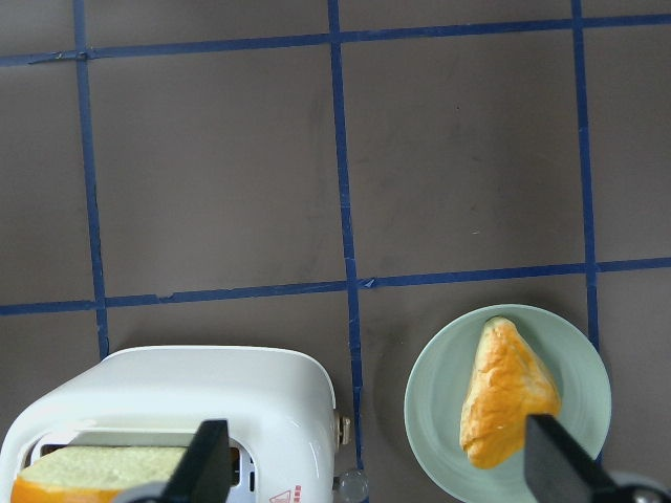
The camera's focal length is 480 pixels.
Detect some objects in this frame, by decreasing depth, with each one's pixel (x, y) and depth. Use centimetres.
1. light green plate: [437, 384], 47.8 cm
2. bread slice: [510, 383], 43.8 cm
3. white toaster: [286, 431], 32.2 cm
4. bread slice: [68, 474], 26.8 cm

